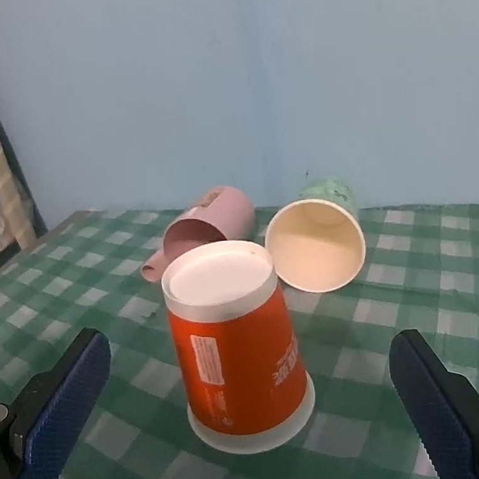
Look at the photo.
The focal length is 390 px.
Q: Suppose a cable pulls the green-patterned paper cup near [320, 236] and the orange cup near [239, 358] toward the lens at the same speed. Does the green-patterned paper cup near [320, 236] arrive first?
A: No
Q: After a horizontal mirror of the image, is the green-patterned paper cup near [320, 236] found to the right or left of the orange cup near [239, 358]?
A: Left
Q: From the camera's view, which of right or left makes the statement 'the orange cup near [239, 358] lies to the ___ of the green-patterned paper cup near [320, 236]' true?
A: Left
Q: A robot reported the orange cup near [239, 358] as the more distant object compared with the green-patterned paper cup near [320, 236]. Was that report accurate?
A: No
